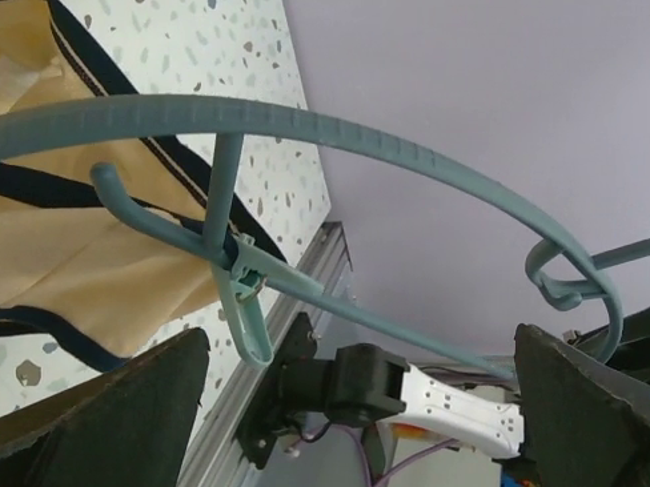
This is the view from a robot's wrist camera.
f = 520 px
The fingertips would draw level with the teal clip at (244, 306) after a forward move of 2.0 centimetres.
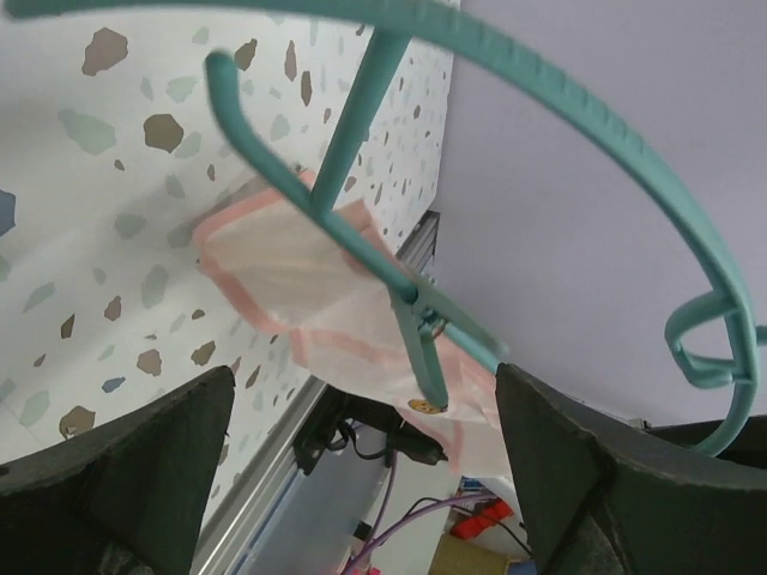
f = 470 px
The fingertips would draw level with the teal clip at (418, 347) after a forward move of 1.0 centimetres.
